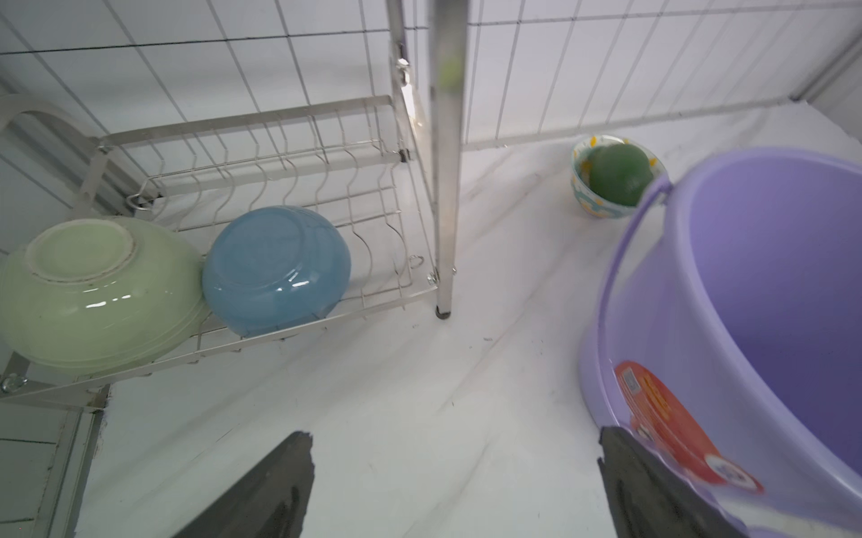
the blue bowl near (276, 267) left or right of hand	left
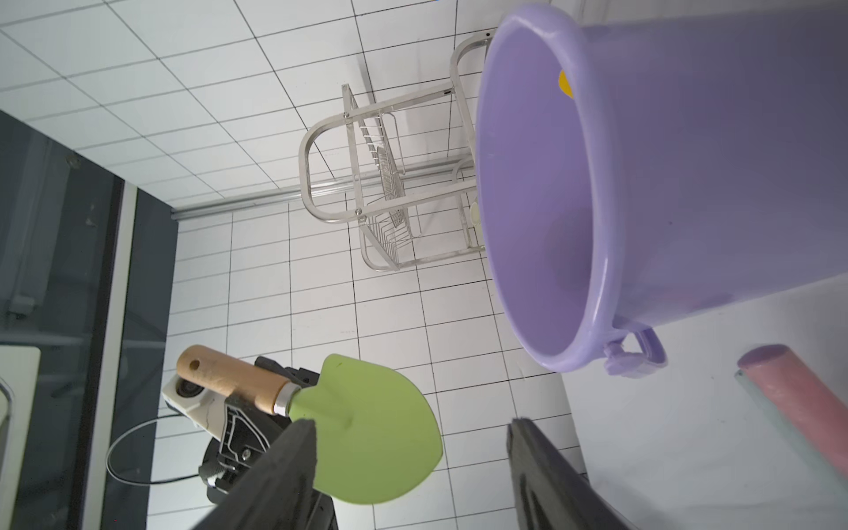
the bucket near (664, 186) left or right of hand	right
